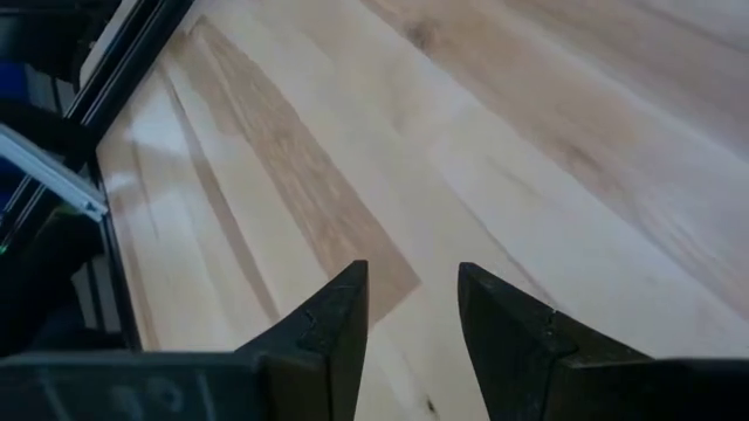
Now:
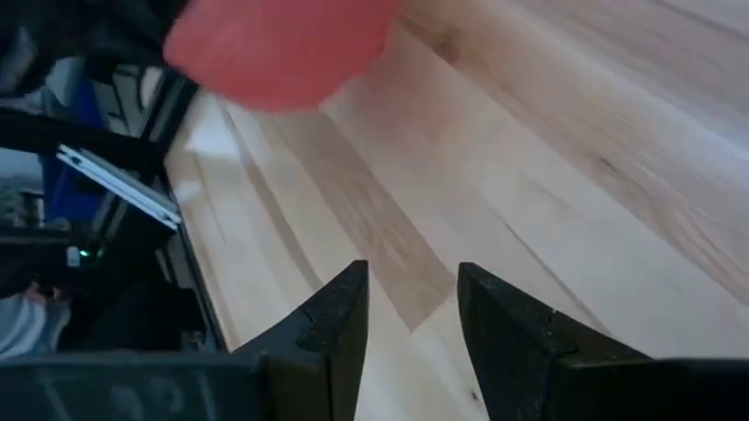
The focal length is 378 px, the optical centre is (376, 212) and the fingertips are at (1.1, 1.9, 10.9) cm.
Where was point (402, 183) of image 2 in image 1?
[362, 170]
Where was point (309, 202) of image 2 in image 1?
[258, 192]
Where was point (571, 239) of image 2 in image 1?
[541, 228]
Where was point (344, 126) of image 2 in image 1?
[303, 111]
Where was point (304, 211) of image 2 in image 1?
[252, 201]
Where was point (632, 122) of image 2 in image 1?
[607, 114]
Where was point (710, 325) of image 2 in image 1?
[686, 321]
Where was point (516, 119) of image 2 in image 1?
[488, 109]
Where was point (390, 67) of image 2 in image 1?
[358, 53]
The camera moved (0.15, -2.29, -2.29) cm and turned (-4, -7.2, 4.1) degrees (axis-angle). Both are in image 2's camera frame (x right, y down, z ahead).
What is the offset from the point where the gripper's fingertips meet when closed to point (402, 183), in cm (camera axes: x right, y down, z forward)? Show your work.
In image 1: (362, 170)
Lens distortion: small
With the camera's turn undone = (362, 170) rotated by (4, 7.2, -4.1) degrees = (406, 142)
Shift in y = 142 − 183 = -41 px
Pixels from centre = 142 − 212 = -70 px
Depth = (focal length × move down − pixels from centre × move ahead) / shift = (378 × (-2.29) − (-70) × (-2.29)) / (-41) = (-865.62 − 160.3) / (-41) = -1025.92 / (-41) = 25.0 cm
Right of the camera = (x − centre x) × depth / focal length = (402 − 376) × 25.0 / 378 = 1.7 cm
Down from the camera = (y − centre y) × depth / focal length = (183 − 212) × 25.0 / 378 = -1.9 cm
From the fingertips = (right, down, depth) − fingertips = (1.7, -1.9, 25.0) − (1.1, 1.9, 10.9) = (0.6, -3.8, 14.1) cm
Between the fingers? no
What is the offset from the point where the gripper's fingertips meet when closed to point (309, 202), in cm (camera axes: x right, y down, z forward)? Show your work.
In image 1: (258, 192)
Lens distortion: small
With the camera's turn undone = (258, 192) rotated by (4, 7.2, -4.1) degrees = (306, 173)
Shift in y = 173 − 202 = -29 px
Pixels from centre = 173 − 212 = -39 px
Depth = (focal length × move down − pixels from centre × move ahead) / shift = (378 × (-2.29) − (-39) × (-2.29)) / (-29) = (-865.62 − 89.31) / (-29) = -954.93 / (-29) = 32.9 cm
Right of the camera = (x − centre x) × depth / focal length = (309 − 376) × 32.9 / 378 = -5.8 cm
Down from the camera = (y − centre y) × depth / focal length = (202 − 212) × 32.9 / 378 = -0.9 cm
From the fingertips = (right, down, depth) − fingertips = (-5.8, -0.9, 32.9) − (1.1, 1.9, 10.9) = (-6.9, -2.8, 22.0) cm
Between the fingers? no
